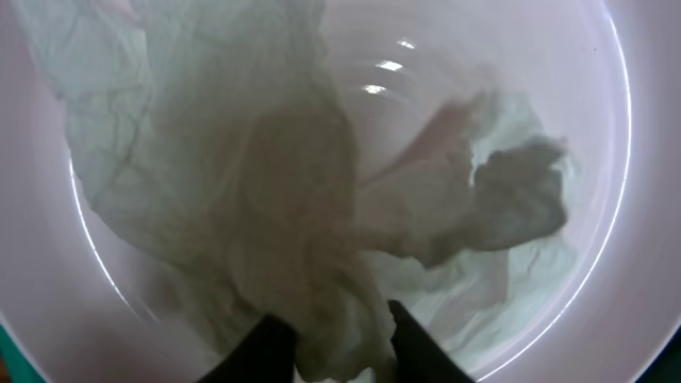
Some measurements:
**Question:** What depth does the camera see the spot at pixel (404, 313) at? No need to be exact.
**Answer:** 0.08 m

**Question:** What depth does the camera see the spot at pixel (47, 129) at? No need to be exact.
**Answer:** 0.08 m

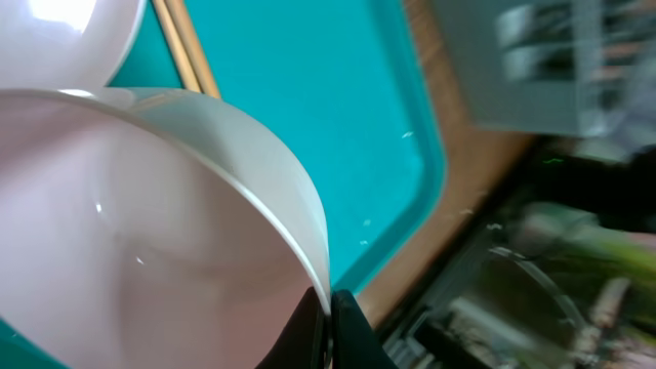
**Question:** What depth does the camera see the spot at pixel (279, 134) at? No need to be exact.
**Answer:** 0.21 m

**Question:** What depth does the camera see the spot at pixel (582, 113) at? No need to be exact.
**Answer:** 0.24 m

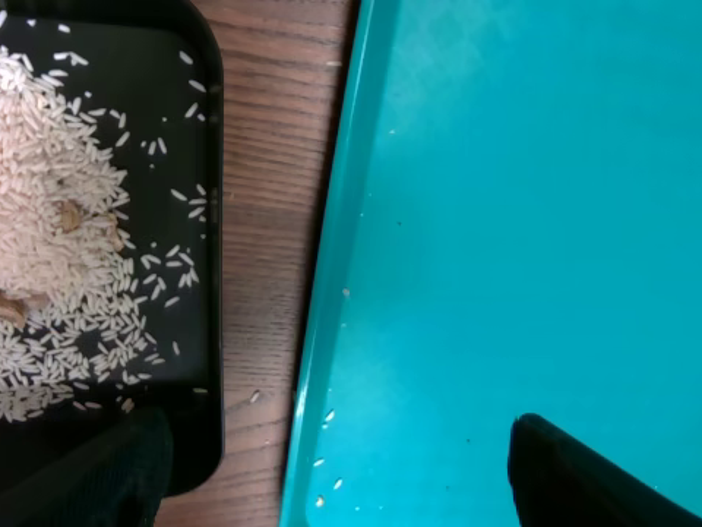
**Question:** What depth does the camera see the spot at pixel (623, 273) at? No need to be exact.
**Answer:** 0.23 m

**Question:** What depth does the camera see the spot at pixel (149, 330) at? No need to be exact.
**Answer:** 0.20 m

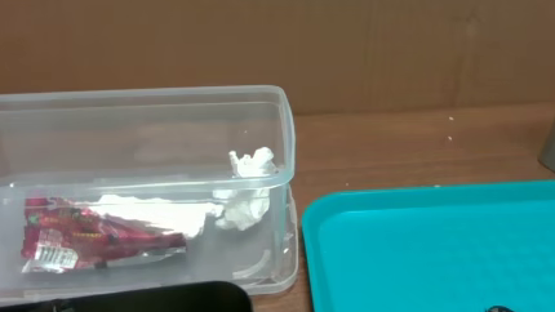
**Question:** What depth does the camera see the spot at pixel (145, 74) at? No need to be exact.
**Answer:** 0.58 m

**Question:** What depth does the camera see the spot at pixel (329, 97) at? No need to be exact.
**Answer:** 0.62 m

